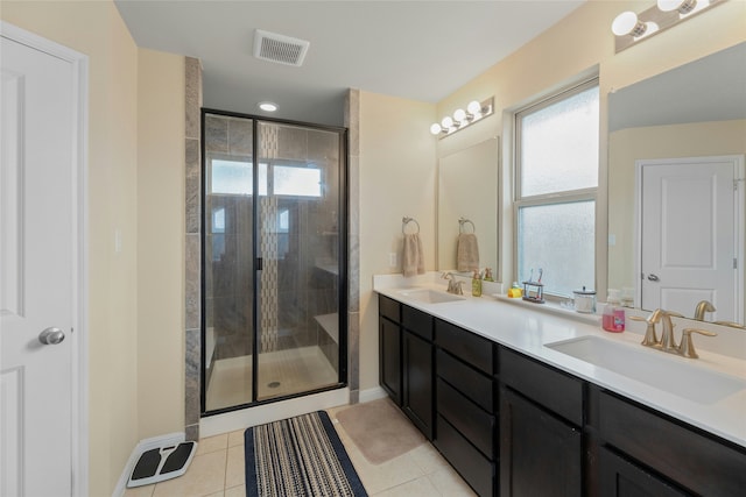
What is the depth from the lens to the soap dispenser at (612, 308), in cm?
144.9
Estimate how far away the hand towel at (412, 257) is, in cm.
260.7
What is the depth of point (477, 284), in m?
2.311
